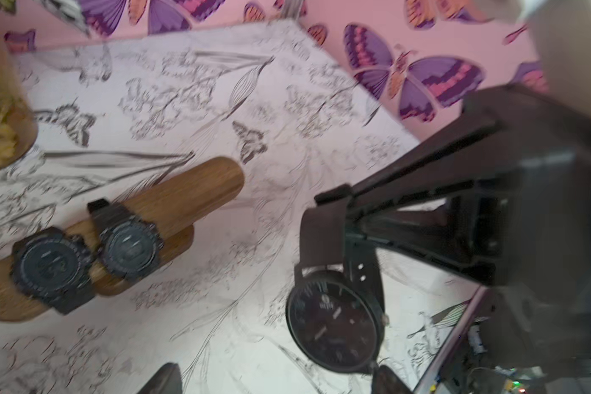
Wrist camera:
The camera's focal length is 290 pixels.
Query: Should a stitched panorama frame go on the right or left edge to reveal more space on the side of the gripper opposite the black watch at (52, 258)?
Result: Right.
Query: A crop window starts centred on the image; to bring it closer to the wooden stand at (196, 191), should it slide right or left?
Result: Left.
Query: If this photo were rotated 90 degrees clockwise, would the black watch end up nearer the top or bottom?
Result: Top.
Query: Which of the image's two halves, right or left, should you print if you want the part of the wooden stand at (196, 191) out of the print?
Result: Right.
